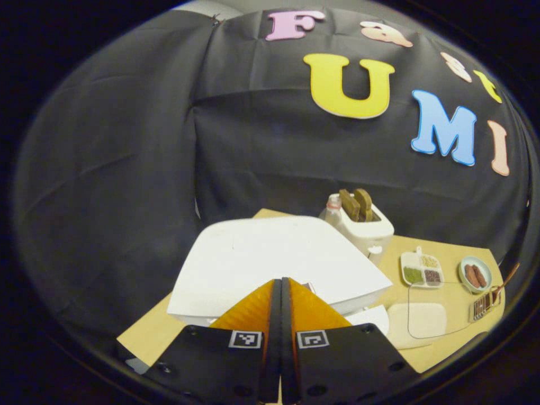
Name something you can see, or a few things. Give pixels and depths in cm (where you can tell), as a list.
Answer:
- worktop (454,256)
- holder (485,305)
- toaster (364,228): 38.6 cm
- spoon (508,278)
- sausage plate (475,274)
- seed dish (422,270): 37.2 cm

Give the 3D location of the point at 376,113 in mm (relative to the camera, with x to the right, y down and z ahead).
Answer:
(387, -378, 498)

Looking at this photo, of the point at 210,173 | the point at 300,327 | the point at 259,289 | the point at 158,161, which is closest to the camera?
the point at 300,327

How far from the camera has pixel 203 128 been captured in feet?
2.474

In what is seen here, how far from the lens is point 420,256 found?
42.6 cm

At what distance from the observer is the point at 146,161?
574 mm

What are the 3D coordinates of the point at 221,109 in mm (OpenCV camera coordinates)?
(-230, -481, 702)

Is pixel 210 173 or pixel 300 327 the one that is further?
pixel 210 173

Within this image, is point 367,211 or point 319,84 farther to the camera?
point 319,84

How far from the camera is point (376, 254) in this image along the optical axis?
0.376m

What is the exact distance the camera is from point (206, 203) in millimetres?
921

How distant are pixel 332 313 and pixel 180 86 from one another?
0.964 m

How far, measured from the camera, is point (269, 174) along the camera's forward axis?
30.37 inches

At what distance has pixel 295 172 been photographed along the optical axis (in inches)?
28.64

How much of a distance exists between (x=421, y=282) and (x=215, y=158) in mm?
1011

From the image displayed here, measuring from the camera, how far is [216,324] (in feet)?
0.248

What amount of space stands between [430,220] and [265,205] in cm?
80.7

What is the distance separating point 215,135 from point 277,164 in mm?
346
